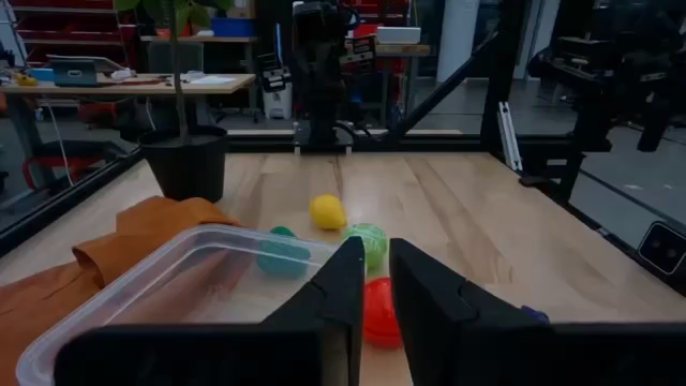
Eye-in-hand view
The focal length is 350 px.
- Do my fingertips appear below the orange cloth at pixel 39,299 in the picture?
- No.
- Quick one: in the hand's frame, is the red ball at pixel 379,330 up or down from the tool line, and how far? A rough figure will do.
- The gripper's vertical error to the red ball at pixel 379,330, expressed in its own frame, is 0.13 metres down.
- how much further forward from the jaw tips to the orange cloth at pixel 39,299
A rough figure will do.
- Measured along the approach axis, the fingertips are short of the orange cloth at pixel 39,299 by 0.16 metres.
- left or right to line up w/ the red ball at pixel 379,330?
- Aligning the TCP with the red ball at pixel 379,330 requires a shift to the right.
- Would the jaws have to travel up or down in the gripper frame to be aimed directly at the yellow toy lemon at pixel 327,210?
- To aim directly at the yellow toy lemon at pixel 327,210, the end effector must shift, in its own frame, down.
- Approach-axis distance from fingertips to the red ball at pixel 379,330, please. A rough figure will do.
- Along the tool axis, the red ball at pixel 379,330 sits beyond the tool tip by 0.12 metres.
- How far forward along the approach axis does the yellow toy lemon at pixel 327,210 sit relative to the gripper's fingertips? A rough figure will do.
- The along-axis distance from the fingertips to the yellow toy lemon at pixel 327,210 works out to 0.31 metres.
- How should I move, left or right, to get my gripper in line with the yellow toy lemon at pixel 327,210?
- To center on the yellow toy lemon at pixel 327,210, the arm must translate left.
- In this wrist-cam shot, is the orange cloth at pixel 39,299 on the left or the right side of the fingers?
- The lateral correction needed for the orange cloth at pixel 39,299 is to the left.
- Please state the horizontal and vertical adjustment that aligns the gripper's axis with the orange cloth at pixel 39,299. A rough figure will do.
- To line the gripper up with the orange cloth at pixel 39,299 in its own frame, it should move 0.29 metres left and 0.14 metres down.
